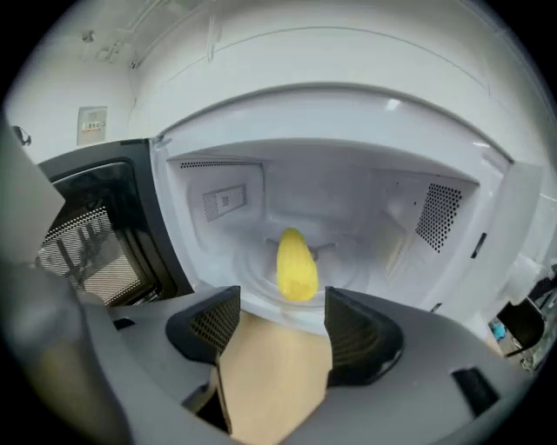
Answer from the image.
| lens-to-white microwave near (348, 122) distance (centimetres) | 5 |
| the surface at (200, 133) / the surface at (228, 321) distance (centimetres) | 14 |
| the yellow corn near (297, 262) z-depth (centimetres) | 15 |
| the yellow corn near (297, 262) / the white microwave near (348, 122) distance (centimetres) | 14 |
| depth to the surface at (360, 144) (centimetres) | 6 |
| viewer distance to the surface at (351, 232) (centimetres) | 32 |
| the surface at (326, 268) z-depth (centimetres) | 22 |
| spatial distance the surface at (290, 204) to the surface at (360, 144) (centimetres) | 30 |
